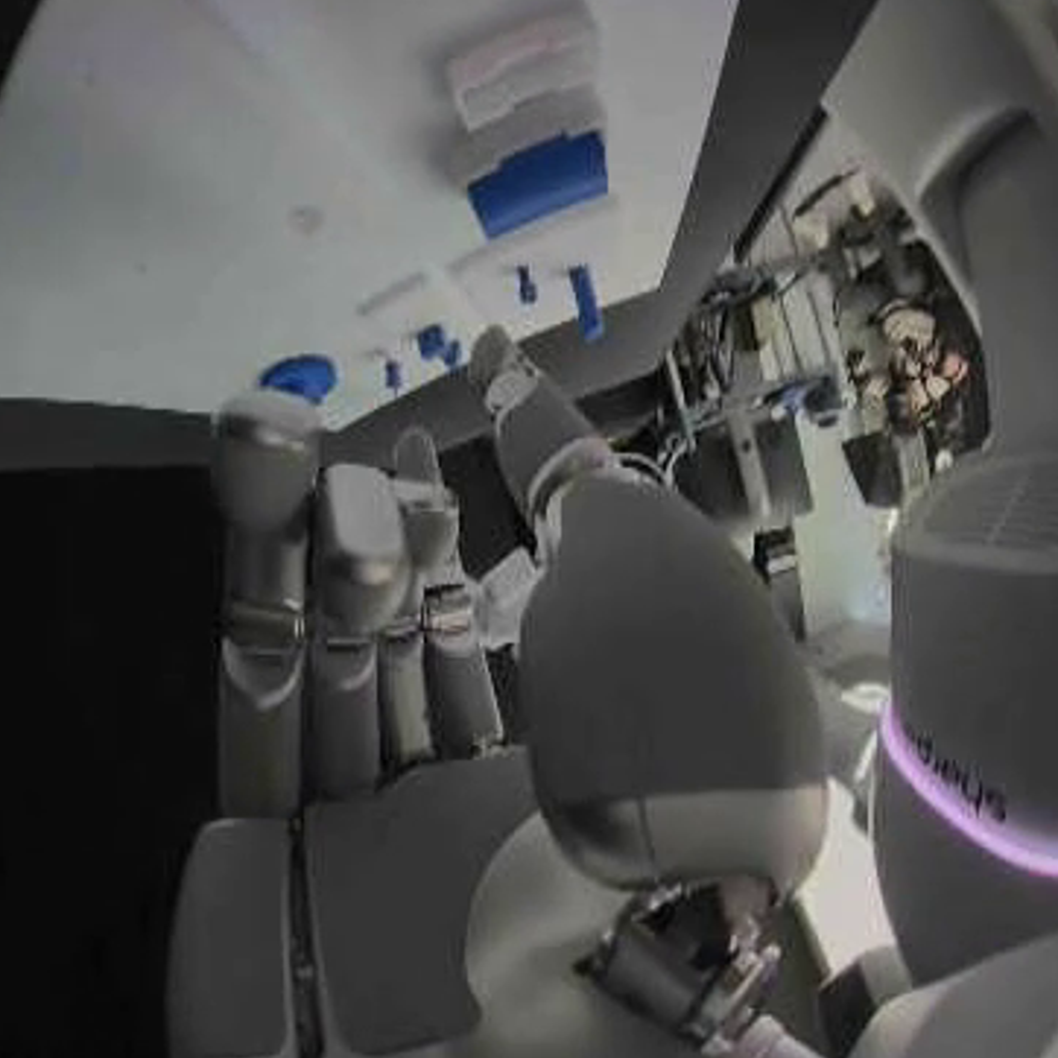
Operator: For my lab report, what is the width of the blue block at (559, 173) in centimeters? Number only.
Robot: 2.6
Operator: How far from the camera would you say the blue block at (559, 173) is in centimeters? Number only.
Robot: 15.1
